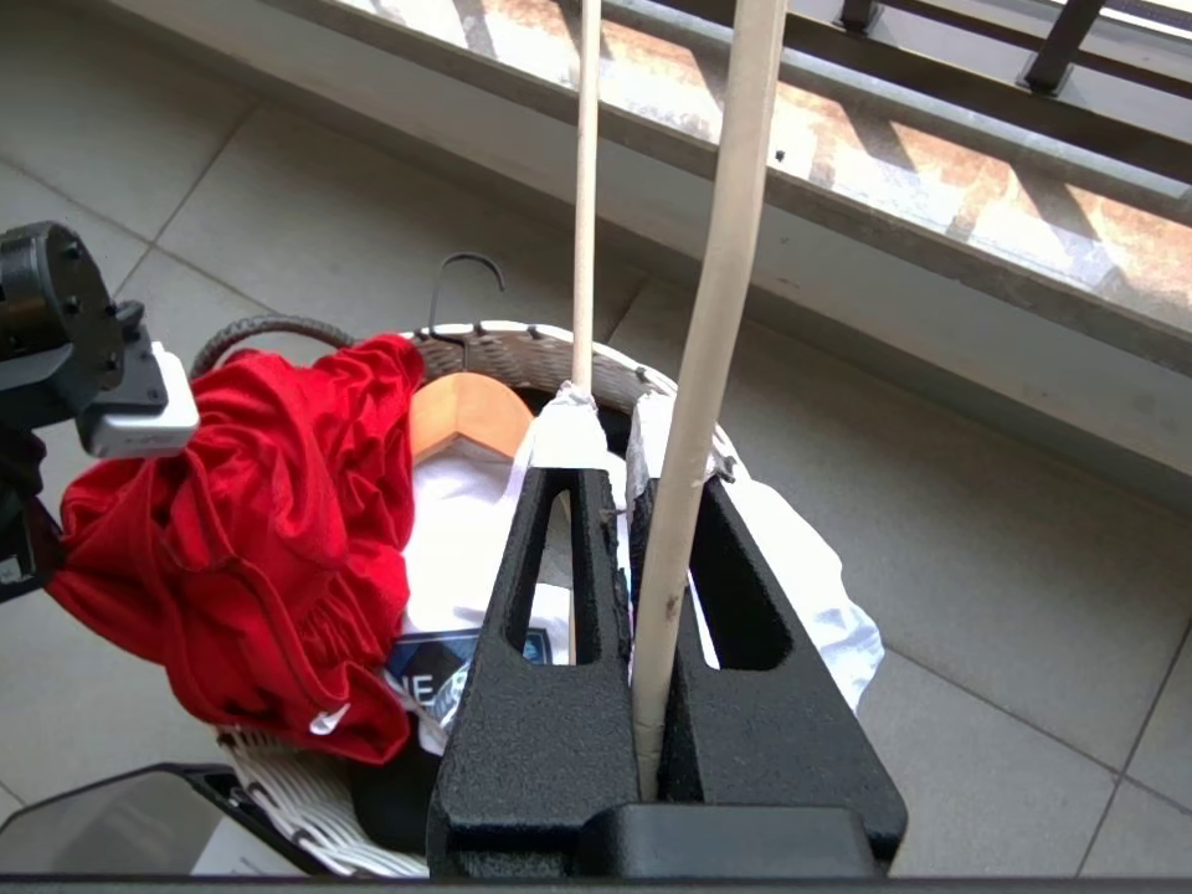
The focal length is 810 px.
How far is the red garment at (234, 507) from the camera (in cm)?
43.7
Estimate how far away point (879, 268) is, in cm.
61.9
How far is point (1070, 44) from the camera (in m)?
0.47
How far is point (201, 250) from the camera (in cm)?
100.0
